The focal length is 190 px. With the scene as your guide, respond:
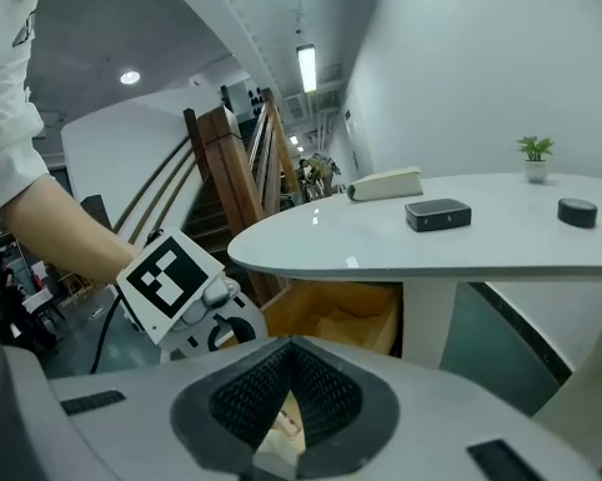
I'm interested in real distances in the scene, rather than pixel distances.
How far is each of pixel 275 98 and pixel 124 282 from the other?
3.958m

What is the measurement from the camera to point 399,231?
0.202 m

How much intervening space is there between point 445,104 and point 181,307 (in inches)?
59.62

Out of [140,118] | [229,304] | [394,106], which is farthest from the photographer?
[140,118]

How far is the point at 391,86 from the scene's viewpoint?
54.94 inches

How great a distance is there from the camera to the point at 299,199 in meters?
2.722

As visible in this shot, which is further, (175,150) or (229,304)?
(175,150)

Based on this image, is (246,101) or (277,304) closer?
(277,304)

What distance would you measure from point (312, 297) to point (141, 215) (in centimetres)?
222.2

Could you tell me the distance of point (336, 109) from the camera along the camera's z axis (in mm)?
3922

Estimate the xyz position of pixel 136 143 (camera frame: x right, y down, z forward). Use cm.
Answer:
(-203.1, -123.3, 171.7)

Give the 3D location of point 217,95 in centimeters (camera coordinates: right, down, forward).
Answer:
(-232.1, -415.2, 430.2)

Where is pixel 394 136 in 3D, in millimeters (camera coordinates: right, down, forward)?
(998, -1106, 1761)

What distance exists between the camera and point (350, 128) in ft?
11.124

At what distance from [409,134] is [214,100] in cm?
500.7

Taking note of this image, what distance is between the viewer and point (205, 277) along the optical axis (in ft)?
0.515

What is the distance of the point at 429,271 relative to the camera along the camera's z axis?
12.4 centimetres

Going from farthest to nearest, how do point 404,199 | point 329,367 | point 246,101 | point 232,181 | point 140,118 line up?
point 246,101
point 140,118
point 232,181
point 404,199
point 329,367

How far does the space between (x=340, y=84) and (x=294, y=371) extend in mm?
4170

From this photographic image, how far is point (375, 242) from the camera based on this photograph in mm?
193

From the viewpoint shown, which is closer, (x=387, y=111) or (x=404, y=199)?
(x=404, y=199)

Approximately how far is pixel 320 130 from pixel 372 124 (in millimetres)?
2453

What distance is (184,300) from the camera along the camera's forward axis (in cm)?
14.1
